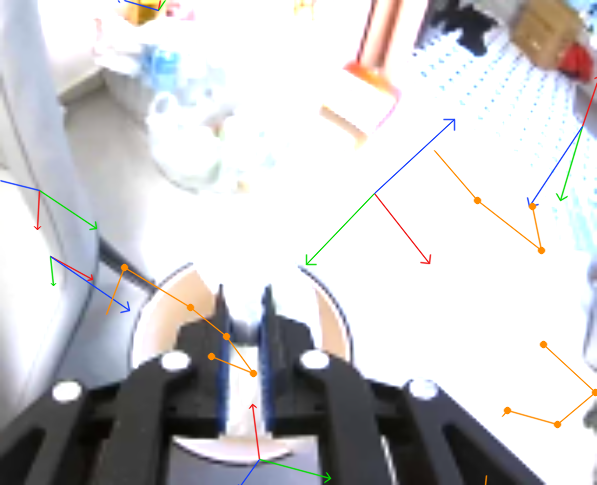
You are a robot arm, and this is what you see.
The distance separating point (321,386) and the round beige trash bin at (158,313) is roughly 35 cm.
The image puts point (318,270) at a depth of 87 cm.
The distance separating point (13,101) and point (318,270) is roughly 76 cm.
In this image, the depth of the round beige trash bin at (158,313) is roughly 38 cm.
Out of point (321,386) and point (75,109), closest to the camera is point (321,386).
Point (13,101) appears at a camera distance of 16 cm.
